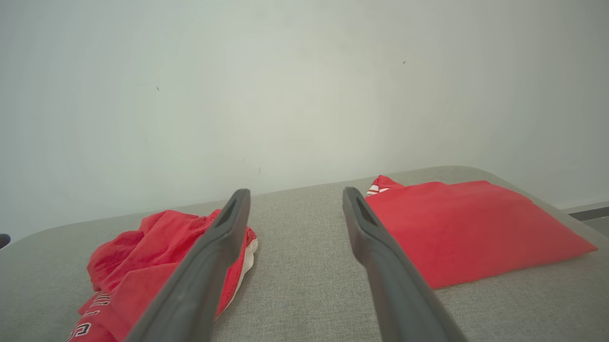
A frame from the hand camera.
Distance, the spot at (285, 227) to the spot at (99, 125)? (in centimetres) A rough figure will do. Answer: 59
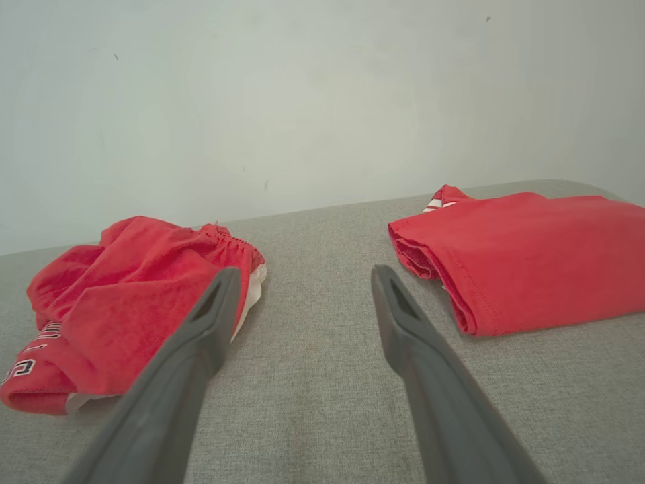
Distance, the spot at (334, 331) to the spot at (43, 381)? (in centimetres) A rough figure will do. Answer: 18
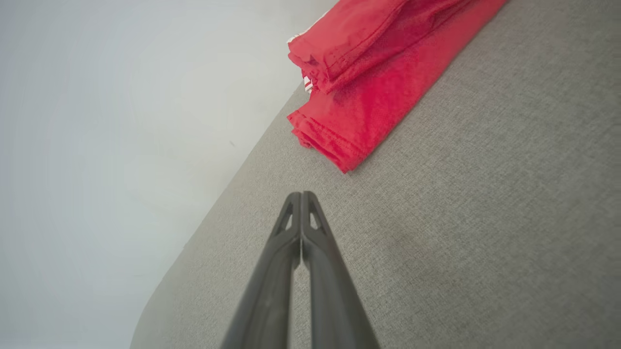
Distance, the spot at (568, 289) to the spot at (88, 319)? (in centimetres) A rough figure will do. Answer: 117
